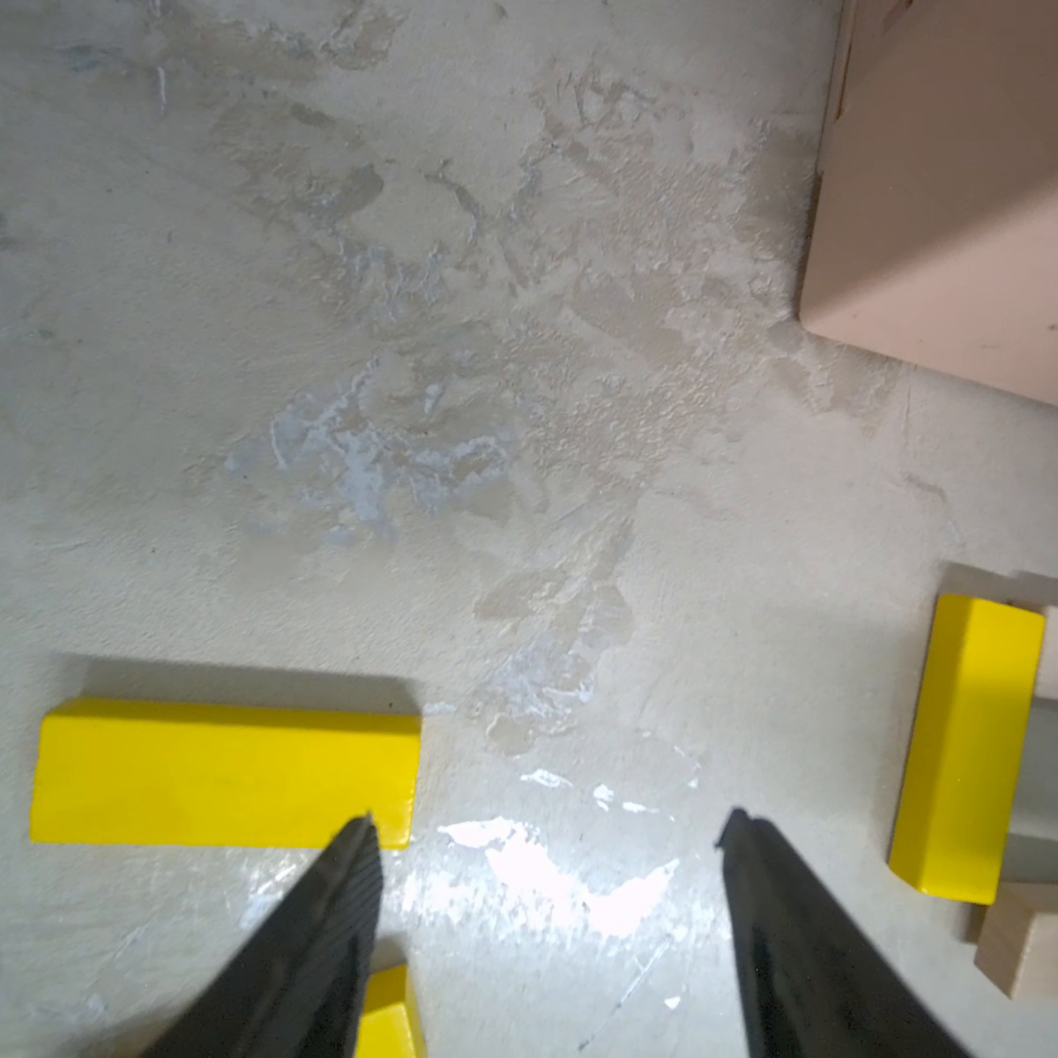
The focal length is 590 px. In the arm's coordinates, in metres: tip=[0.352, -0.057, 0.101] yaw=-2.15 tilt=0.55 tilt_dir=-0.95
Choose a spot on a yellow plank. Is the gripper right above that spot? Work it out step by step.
Yellow plank: at (154, 773)
Where the gripper would land: (513, 707)
Gap right in the picture ≈ -0.091 m
Gap up in the picture ≈ -0.007 m
Picture right, in the arm's axes = (cos(yaw), sin(yaw)) = (cos(-2.15), sin(-2.15)) = (-0.547, -0.837)
Picture up, in the arm's axes = (-sin(yaw), cos(yaw)) = (0.837, -0.547)
Move = gap right · picture right + gap up · picture up = -0.091 · (-0.547, -0.837) + (-0.007) · (0.837, -0.547) = (0.044, 0.080) m
New position = tip + move = (0.352, -0.057) + (0.044, 0.080) = (0.396, 0.023) m
Length of the move = √(0.044² + 0.080²) = 0.091 m
Lined up (within 0.02 m)? 0.091 ≥ 0.02, so no
